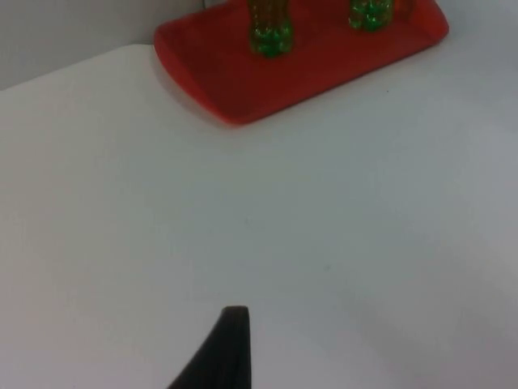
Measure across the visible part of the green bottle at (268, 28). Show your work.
Real size: about 5.7 cm
Endpoints: (250, 29), (292, 27)
Size in pixels = sqrt((292 - 250)^2 + (29 - 27)^2) = 42 px
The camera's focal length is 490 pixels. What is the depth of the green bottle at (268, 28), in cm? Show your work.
Distance = focal length * real size / size in pixels = 490 * 5.7 / 42 = 66.5 cm
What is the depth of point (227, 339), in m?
0.10
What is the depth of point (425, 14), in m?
0.71
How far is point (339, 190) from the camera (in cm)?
53.1
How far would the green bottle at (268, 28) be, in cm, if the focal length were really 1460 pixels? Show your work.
Distance = focal length * real size / size in pixels = 1460 * 5.7 / 42 = 198.1 cm
